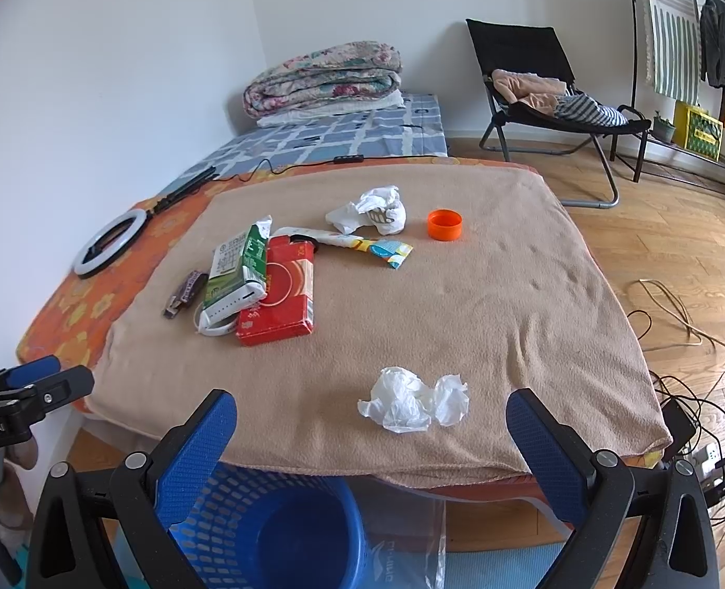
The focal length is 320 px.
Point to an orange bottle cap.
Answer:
[444, 224]

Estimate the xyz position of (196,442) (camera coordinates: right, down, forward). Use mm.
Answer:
(-50, 44, 80)

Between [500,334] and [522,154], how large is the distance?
1.56 m

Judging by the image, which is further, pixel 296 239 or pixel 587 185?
pixel 587 185

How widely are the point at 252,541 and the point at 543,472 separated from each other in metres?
0.53

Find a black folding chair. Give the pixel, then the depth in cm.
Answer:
(524,49), 111.3 cm

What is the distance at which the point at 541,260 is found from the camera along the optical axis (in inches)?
13.86

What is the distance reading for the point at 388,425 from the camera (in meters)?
0.21

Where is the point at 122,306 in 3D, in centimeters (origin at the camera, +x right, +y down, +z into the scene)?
(-40.1, 1.9, 42.5)

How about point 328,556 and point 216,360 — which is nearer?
point 216,360

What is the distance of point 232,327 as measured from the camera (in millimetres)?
326

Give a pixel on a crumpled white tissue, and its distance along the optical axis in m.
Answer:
[413,405], 0.216 m

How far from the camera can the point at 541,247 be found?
1.207 ft

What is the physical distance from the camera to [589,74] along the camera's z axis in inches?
44.26

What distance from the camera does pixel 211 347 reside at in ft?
1.05

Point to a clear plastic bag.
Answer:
(410, 550)

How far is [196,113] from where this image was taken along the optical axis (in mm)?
1076

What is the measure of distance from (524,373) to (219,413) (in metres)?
0.24

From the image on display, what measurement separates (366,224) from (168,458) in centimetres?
37.7

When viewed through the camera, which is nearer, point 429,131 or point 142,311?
point 142,311

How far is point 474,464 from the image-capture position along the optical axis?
0.651 ft
